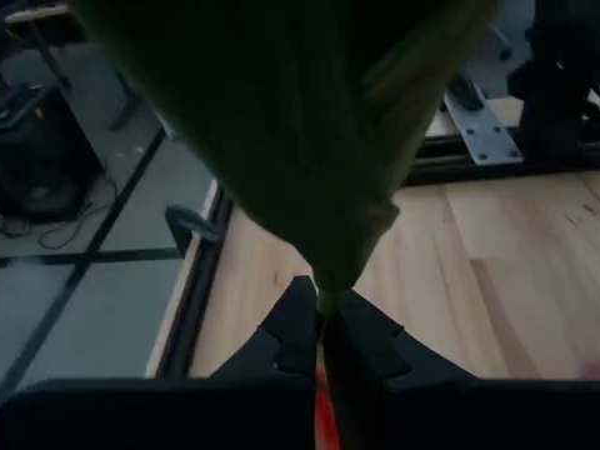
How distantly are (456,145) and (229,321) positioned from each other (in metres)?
0.33

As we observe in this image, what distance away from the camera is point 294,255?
41.9 cm

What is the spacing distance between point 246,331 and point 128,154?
2393 millimetres

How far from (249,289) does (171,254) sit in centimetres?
141.8

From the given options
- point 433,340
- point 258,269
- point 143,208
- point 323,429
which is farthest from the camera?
point 143,208

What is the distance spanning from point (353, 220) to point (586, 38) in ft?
1.29

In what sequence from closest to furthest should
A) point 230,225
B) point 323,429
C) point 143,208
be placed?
point 323,429
point 230,225
point 143,208

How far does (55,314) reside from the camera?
155.6cm

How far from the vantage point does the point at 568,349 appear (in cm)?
30.1

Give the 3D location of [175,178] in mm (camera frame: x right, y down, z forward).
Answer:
(-673, -253, 2167)

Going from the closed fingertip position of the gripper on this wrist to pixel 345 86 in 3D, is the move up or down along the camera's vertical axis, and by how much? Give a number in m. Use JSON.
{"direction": "up", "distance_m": 0.042}

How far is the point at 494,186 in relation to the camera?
44.5 cm

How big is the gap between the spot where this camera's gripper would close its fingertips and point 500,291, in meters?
0.29

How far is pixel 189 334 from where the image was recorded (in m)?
0.35

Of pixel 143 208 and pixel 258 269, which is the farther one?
pixel 143 208

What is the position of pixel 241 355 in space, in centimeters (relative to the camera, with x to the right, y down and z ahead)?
(-0.9, 2.1, 6.4)

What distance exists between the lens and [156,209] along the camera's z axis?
1.98m

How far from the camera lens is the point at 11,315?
62.42 inches

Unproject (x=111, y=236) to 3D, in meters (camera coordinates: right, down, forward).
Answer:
(-0.888, 0.056, 1.874)

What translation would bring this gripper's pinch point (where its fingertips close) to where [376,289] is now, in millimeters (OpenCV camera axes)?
(63, 39, 260)

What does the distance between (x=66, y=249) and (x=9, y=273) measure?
266 mm

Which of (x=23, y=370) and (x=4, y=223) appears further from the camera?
(x=4, y=223)

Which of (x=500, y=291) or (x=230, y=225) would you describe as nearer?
(x=500, y=291)

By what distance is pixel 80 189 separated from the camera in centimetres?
210.8

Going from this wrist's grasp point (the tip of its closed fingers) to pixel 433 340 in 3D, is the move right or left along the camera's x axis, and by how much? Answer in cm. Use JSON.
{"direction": "right", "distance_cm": 9.9}

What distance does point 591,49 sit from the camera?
1.156 ft

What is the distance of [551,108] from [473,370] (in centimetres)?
27.5
